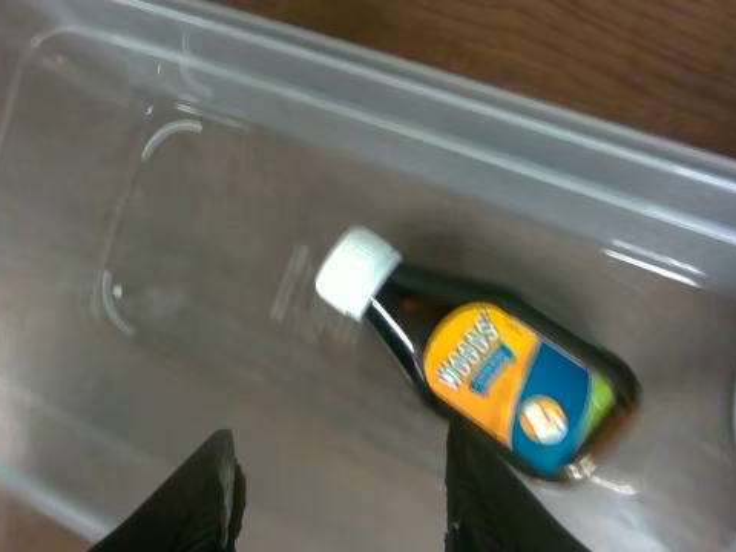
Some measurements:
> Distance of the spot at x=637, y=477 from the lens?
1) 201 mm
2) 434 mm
1
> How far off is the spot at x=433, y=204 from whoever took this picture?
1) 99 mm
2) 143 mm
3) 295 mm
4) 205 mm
4
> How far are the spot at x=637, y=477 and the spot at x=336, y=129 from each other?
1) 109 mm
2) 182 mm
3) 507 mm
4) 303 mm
2
